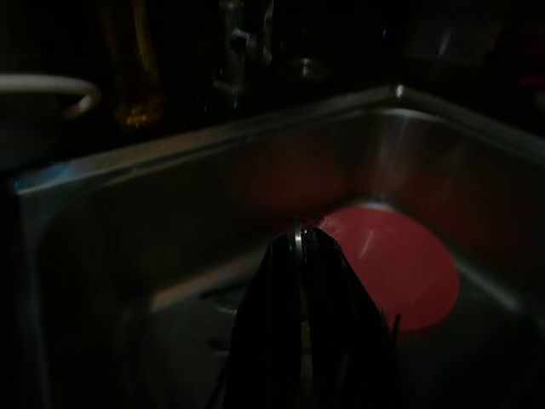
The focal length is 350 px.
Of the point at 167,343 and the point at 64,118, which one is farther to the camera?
the point at 167,343

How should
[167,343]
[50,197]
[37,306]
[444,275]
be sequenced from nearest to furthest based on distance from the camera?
[37,306], [50,197], [167,343], [444,275]

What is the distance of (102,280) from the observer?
32.9cm

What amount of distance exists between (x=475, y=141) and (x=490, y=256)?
0.513 ft

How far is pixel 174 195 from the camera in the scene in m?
0.375

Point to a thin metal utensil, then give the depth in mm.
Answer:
[297, 237], 99 mm

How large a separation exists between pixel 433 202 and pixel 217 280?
0.330 meters

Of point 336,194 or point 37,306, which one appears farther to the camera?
point 336,194

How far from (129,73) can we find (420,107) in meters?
0.382

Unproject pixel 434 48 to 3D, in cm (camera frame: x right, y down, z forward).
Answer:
(26.1, -25.0, 57.0)

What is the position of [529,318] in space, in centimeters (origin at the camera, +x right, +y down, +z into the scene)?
(31.8, 14.8, 43.4)

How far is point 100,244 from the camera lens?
320 millimetres

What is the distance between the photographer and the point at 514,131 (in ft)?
1.372

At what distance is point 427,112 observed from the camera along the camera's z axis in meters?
0.480

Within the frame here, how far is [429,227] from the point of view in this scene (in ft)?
1.732

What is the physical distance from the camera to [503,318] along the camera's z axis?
438mm

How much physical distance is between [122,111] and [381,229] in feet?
1.285

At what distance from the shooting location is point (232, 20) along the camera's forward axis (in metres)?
0.375
